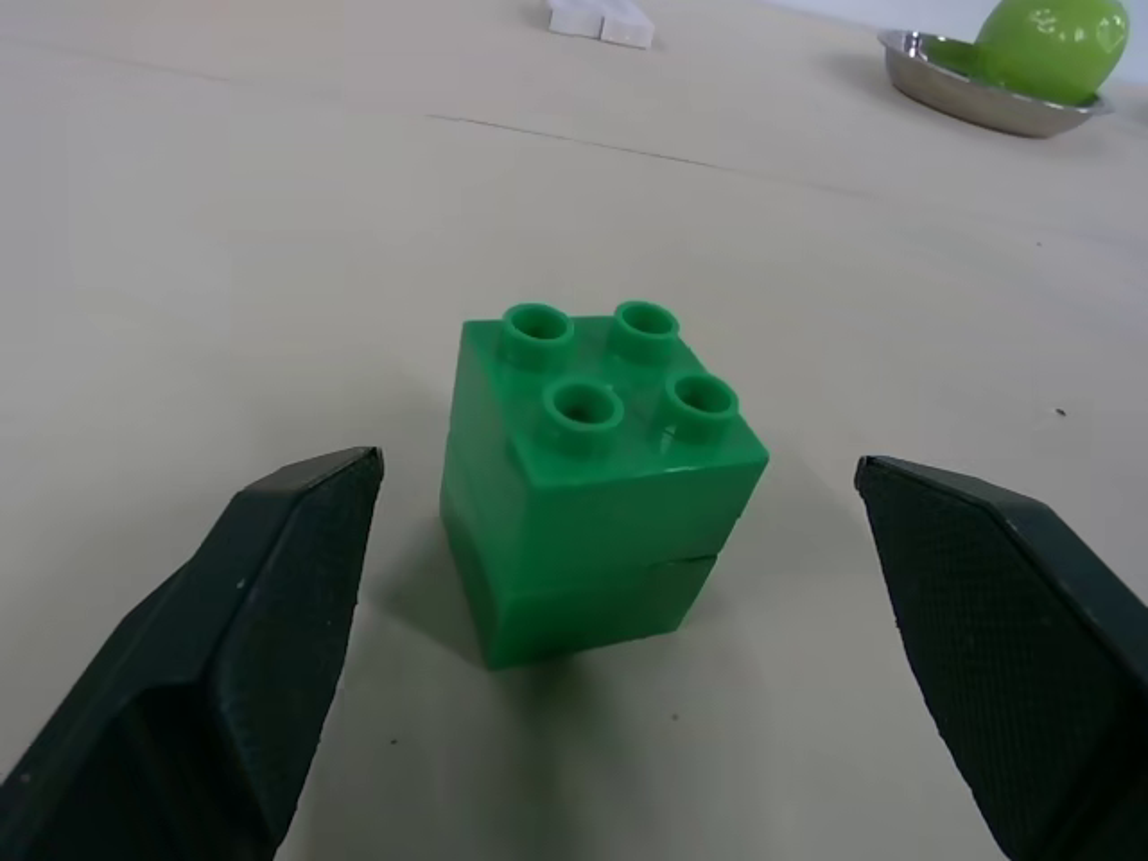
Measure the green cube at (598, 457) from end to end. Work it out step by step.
True size ≈ 5.0 cm
Edges: (567, 315), (638, 637)
Size in pixels = √((638 - 567)² + (637 - 315)²) = 330 px
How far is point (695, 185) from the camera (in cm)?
24.2
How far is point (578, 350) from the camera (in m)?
0.100
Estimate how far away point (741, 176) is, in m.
0.258
